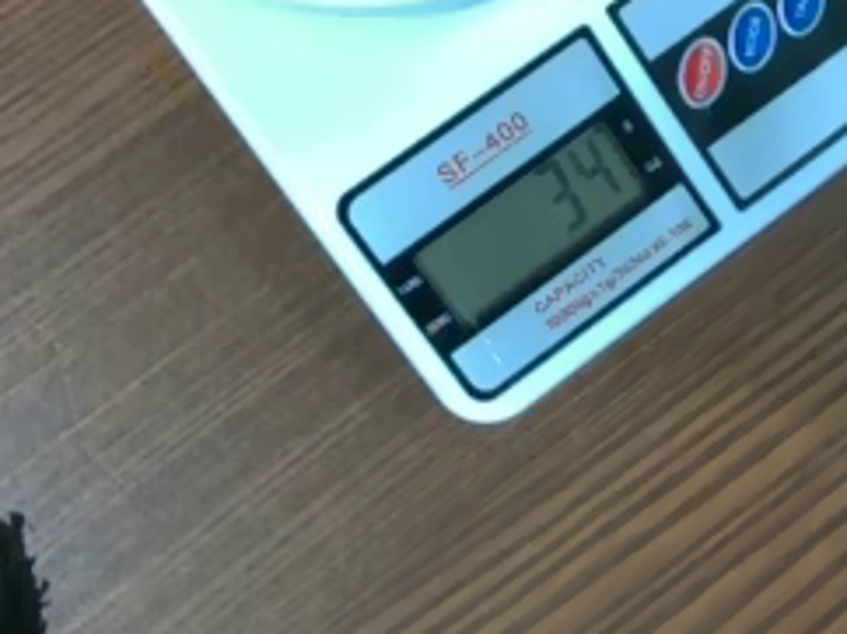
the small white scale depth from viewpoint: 9.7 inches
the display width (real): 0.8 inches
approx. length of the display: 2.0 inches
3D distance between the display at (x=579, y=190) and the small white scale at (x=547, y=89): 0.9 inches
